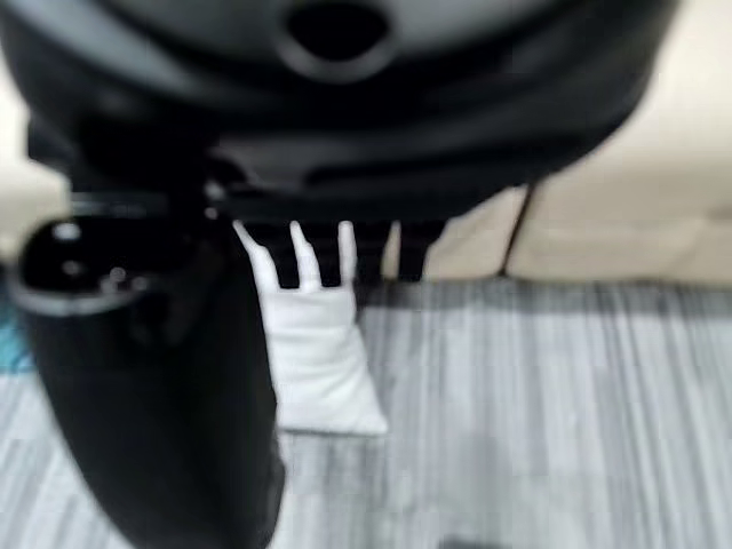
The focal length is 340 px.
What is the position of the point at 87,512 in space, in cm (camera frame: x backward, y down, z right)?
(-66.5, 44.4, -54.1)

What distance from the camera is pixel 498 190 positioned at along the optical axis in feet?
0.22

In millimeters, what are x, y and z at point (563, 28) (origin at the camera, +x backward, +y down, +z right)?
(-43, -32, 25)

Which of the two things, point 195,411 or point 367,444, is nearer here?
point 195,411

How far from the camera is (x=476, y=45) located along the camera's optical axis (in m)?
0.04

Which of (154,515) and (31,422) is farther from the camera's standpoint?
(31,422)

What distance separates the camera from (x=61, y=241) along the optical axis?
2.86 inches

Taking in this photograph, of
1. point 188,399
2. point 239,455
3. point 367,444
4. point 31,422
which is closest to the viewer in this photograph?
point 188,399

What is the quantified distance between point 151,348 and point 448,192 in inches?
2.76

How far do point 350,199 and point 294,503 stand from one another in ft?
2.11

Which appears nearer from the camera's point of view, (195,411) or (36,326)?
(36,326)

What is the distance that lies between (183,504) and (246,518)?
0.03 metres

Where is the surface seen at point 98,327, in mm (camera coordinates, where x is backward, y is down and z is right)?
(-66, 8, -51)

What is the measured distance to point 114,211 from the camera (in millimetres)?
72

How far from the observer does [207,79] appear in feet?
0.15

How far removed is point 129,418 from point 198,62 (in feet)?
0.25

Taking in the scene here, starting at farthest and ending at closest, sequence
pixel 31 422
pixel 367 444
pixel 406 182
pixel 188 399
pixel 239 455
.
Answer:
1. pixel 31 422
2. pixel 367 444
3. pixel 239 455
4. pixel 188 399
5. pixel 406 182

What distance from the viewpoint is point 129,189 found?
69 millimetres

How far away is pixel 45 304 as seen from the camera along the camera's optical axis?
0.06 m

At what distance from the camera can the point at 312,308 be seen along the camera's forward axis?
1.413ft

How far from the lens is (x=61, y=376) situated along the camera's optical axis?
7.1 cm
